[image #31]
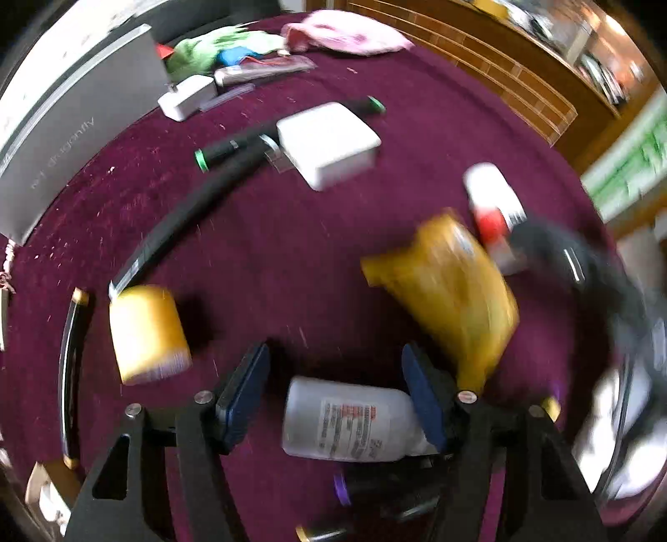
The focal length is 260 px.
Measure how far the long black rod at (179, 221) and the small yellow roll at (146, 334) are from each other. Approx. 74 millimeters.
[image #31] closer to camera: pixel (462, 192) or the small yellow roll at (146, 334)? The small yellow roll at (146, 334).
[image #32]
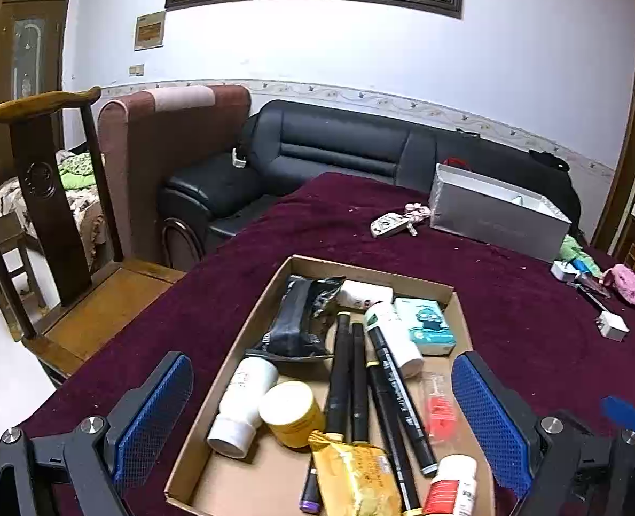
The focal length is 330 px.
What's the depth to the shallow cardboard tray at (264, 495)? Approx. 174 millimeters.
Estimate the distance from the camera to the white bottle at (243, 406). Approx. 205 millimeters.
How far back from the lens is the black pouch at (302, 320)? Approx. 277 millimeters.
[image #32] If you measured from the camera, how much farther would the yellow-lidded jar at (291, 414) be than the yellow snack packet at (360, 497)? Approx. 47 millimeters.
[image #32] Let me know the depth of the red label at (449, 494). Approx. 157 millimeters.
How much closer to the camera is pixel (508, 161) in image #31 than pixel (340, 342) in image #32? 109 millimeters.
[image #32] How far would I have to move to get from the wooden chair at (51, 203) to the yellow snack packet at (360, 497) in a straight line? Approx. 791 millimeters.
